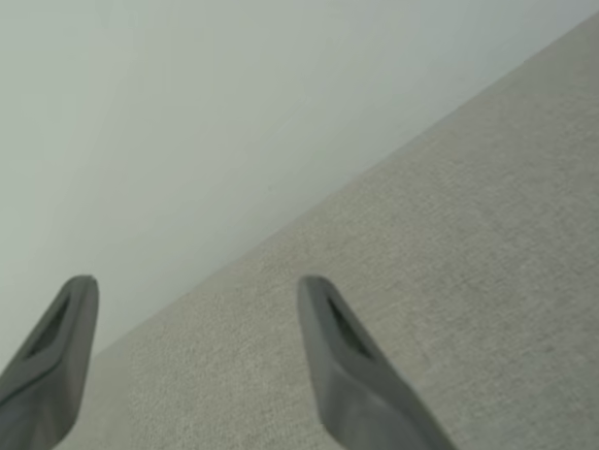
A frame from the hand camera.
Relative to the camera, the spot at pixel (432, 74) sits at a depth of 636 mm.
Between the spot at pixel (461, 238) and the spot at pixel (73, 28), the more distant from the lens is the spot at pixel (73, 28).
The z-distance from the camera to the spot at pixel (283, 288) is 382 mm.
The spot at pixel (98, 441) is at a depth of 365 mm.
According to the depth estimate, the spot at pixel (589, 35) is 426 mm from the camera.
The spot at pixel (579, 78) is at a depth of 381 mm.
